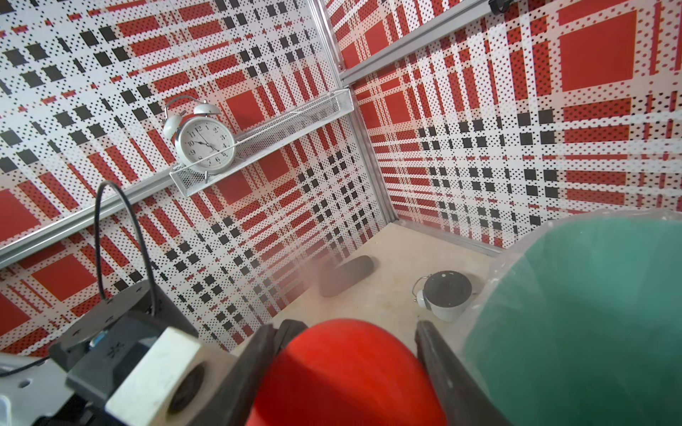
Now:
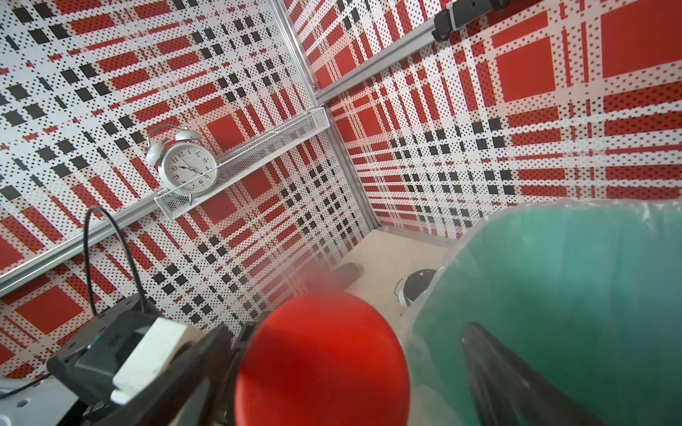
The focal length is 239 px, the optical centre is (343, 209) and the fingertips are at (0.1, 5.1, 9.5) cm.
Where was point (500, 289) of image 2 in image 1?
[558, 309]
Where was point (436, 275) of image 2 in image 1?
[487, 287]
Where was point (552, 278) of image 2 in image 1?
[623, 302]
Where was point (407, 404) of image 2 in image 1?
out of view
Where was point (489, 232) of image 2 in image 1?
[552, 241]
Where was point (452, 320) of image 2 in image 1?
[504, 342]
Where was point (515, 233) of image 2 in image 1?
[582, 244]
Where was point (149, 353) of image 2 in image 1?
[151, 377]
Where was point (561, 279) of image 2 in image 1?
[637, 304]
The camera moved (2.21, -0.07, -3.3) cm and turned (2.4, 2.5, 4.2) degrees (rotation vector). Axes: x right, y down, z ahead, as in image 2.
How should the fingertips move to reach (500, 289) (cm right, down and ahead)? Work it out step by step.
Match in image 1: (558, 309)
Lens distortion: small
With the camera's turn undone = (558, 309) rotated by (-2.4, -2.5, -4.2) degrees = (550, 301)
Parallax in x = 550 - 500 = 50 px
Pixels from centre = 550 - 343 = 207 px
Depth = (focal length × move right - pixels from centre × move ahead) / parallax = (239 × 2.21 - 207 × (-3.3)) / 50 = (528.19 - (-683.1)) / 50 = 1211.29 / 50 = 24.2 cm
Right of the camera ≈ 15.9 cm
Down from the camera ≈ 7.6 cm
From the fingertips = (right, down, depth) - fingertips = (15.9, 7.6, 24.2) - (0.1, 5.1, 9.5) = (15.8, 2.5, 14.7) cm
Would closing now pinch that exact spot? no
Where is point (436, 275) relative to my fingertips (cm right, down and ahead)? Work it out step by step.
Match in image 1: (487, 287)
Lens distortion: small
With the camera's turn undone = (487, 287) rotated by (-2.4, -2.5, -4.2) degrees = (481, 286)
Parallax in x = 481 - 436 = 45 px
Pixels from centre = 481 - 343 = 138 px
Depth = (focal length × move right - pixels from centre × move ahead) / parallax = (239 × 2.21 - 138 × (-3.3)) / 45 = (528.19 - (-455.4)) / 45 = 983.59 / 45 = 21.9 cm
Right of the camera ≈ 8.5 cm
Down from the camera ≈ 5.6 cm
From the fingertips = (right, down, depth) - fingertips = (8.5, 5.6, 21.9) - (0.1, 5.1, 9.5) = (8.4, 0.5, 12.4) cm
Would closing now pinch that exact spot? no
